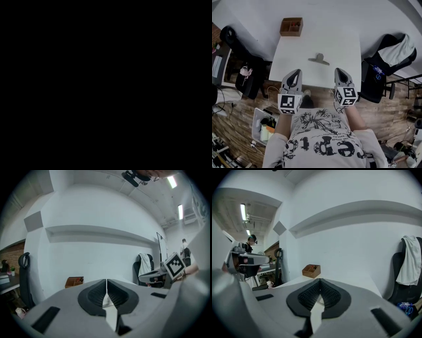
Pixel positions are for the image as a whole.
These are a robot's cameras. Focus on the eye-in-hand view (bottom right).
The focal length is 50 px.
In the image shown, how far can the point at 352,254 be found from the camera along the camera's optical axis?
48.9 centimetres

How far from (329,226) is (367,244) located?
0.48 meters

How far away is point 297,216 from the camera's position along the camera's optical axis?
2.267 feet

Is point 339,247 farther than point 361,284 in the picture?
Yes

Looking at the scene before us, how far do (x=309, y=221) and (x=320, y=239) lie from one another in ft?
0.98

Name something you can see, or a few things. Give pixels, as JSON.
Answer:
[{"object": "black chair", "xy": [402, 293]}]

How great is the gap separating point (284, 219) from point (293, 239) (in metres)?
0.40

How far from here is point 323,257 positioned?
2.229ft

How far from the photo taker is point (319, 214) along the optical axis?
1.726 feet

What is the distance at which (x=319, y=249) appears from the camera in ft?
2.31

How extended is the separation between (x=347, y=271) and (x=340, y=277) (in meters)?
0.11

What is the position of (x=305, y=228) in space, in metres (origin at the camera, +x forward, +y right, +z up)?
(0.823, -0.193, 0.419)

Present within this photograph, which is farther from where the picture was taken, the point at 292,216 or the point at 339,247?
the point at 292,216

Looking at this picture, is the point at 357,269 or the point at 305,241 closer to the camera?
the point at 357,269

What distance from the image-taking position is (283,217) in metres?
0.75

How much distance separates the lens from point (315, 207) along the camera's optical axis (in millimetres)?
505

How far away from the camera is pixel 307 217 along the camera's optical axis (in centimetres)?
58.3

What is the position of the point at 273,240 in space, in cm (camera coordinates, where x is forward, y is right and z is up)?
(147.7, -145.5, 44.9)
